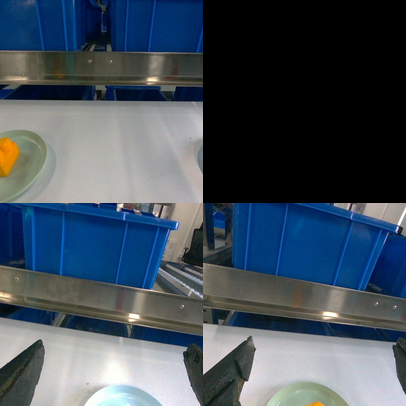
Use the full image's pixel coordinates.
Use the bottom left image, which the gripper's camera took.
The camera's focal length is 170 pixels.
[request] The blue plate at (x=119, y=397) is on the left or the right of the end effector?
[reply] Right.
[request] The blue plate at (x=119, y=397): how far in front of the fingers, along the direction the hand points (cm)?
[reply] Around 13.3 cm.
